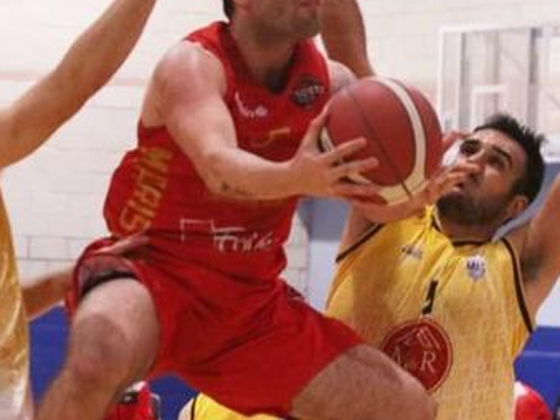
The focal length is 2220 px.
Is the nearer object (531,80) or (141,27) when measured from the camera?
(141,27)

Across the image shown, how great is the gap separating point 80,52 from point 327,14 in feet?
4.99

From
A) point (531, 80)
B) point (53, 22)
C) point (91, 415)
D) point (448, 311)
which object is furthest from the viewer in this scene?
point (53, 22)

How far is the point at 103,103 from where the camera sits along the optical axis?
21.6 m

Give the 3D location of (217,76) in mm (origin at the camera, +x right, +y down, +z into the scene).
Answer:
(-155, -328, 5465)

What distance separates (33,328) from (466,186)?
49.0ft

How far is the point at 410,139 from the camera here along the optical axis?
5.22m

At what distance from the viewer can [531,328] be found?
6.51 meters

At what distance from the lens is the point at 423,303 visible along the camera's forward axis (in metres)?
6.21

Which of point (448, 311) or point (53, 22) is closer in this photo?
point (448, 311)

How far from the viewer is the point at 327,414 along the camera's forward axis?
18.4 feet

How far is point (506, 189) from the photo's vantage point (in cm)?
638

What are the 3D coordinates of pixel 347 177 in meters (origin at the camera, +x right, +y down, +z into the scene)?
(0.15, -0.07, 5.01)

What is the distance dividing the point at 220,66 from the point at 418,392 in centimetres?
97

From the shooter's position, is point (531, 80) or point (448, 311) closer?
point (448, 311)

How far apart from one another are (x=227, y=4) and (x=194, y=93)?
0.38 meters

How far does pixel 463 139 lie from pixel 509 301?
1.63 ft

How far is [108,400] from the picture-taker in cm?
530

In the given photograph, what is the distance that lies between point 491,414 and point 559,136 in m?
12.9

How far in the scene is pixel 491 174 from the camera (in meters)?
6.33

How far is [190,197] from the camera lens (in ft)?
18.3

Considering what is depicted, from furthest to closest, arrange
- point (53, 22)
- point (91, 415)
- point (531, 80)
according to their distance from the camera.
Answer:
point (53, 22) → point (531, 80) → point (91, 415)

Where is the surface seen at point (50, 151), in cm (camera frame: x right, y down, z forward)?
(-223, -57, 2158)
